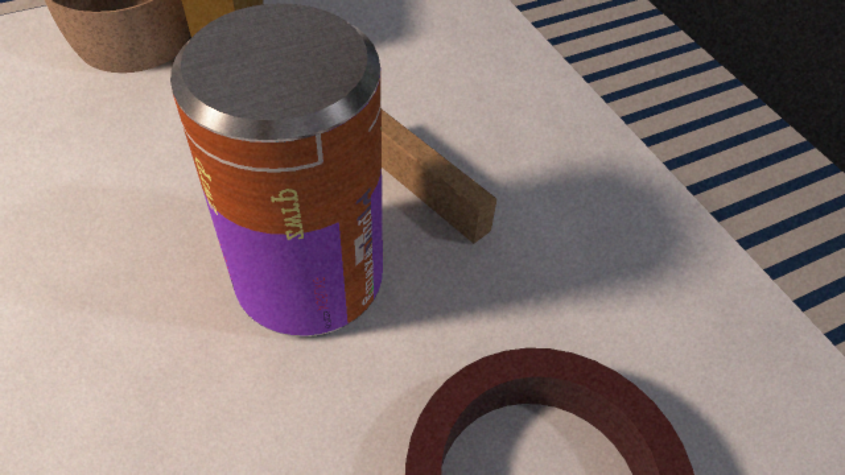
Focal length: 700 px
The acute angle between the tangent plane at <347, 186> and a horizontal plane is 90°.
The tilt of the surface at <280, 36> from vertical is 90°.
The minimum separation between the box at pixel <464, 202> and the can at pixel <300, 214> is 1.4 in.
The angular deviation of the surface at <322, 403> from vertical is 90°.
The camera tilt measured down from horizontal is 52°.
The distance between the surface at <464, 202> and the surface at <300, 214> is 4.1 in.
